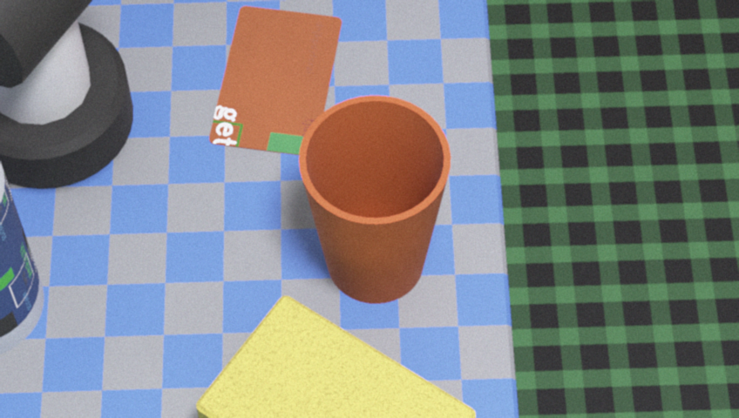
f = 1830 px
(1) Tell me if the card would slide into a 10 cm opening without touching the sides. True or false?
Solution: true
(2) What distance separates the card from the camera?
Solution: Somewhere near 92.8 cm.
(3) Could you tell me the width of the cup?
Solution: My estimate is 6.1 cm.
